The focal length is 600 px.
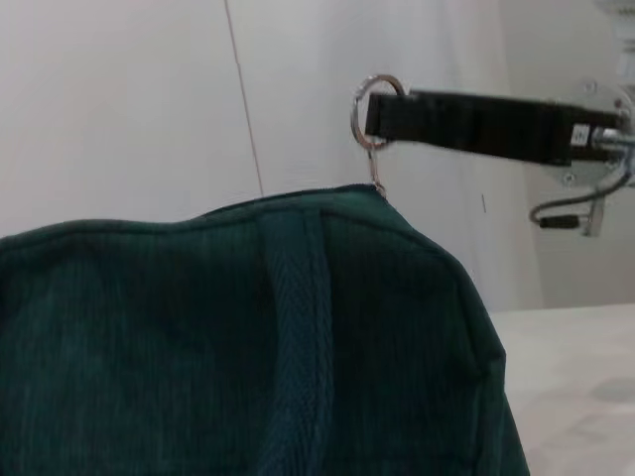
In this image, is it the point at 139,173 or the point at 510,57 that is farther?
the point at 510,57

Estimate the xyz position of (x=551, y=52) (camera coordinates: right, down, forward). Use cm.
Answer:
(56.9, -44.8, 144.6)

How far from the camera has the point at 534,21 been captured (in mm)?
1452

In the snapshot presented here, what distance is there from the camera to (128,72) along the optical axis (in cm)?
54.3

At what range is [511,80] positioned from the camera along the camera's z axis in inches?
59.22

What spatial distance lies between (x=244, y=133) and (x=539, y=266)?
3.666 ft

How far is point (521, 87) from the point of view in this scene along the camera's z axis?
58.91 inches

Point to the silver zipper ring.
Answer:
[355, 114]

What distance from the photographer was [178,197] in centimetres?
57.5

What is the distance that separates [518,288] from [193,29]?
104.0cm

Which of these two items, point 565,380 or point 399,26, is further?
point 399,26

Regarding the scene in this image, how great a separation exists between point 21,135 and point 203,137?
0.19 m

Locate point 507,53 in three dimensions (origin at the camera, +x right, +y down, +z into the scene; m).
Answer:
(0.483, -0.462, 1.499)

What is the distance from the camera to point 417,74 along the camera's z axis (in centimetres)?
105.4

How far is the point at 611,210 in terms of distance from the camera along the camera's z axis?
1.44 meters

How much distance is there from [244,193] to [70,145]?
20.7 cm

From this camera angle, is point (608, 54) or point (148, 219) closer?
point (148, 219)

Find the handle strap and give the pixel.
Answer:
(297, 327)

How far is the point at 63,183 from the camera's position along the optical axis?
18.87 inches
